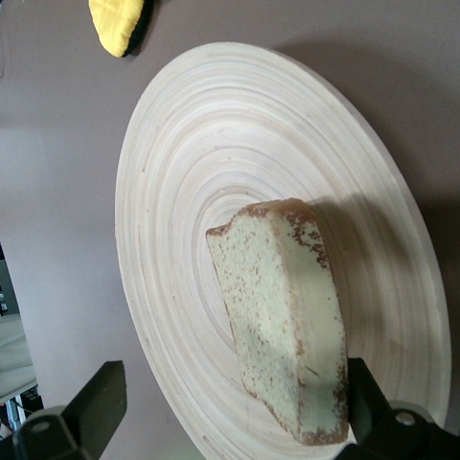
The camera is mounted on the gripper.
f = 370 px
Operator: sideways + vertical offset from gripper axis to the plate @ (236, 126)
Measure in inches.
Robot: Left by 0.1 inches and up by 4.6 inches.
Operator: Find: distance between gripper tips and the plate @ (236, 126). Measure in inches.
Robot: 5.5 inches.
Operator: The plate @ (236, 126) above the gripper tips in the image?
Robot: Yes.
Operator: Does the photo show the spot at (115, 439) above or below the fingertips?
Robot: Below.
